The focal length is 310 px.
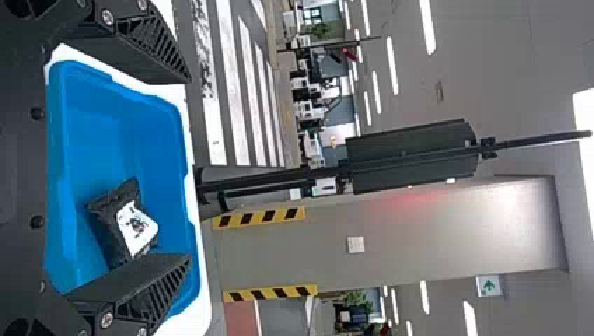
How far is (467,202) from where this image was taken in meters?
2.355

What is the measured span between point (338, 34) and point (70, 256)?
32.849ft

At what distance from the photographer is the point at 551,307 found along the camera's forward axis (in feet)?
8.103

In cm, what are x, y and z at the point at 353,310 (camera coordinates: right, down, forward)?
(117.9, 326.1, 687.3)

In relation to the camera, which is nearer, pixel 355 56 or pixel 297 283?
pixel 297 283

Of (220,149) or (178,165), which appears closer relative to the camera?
(178,165)

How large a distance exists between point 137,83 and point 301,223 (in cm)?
205.4

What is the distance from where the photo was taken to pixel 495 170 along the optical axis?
3090 mm

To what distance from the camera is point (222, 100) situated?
10.602 feet

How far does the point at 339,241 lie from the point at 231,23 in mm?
3200

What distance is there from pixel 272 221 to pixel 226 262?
0.521 m

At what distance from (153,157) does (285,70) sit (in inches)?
279.92

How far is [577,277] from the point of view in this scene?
2.164 metres

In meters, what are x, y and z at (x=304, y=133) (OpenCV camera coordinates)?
(0.085, -0.946, 8.752)

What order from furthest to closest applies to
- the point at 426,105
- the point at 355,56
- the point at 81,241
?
the point at 355,56 > the point at 426,105 > the point at 81,241

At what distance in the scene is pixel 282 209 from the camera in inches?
98.73

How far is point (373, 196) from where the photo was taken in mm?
2558

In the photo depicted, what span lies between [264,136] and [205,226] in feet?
9.196

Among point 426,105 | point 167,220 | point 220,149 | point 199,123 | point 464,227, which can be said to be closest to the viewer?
point 167,220

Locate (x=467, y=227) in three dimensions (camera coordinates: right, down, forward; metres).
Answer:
(1.285, 0.474, 2.350)

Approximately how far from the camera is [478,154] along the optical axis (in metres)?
1.650

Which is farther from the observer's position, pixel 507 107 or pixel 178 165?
pixel 507 107

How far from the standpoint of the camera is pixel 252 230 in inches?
99.10
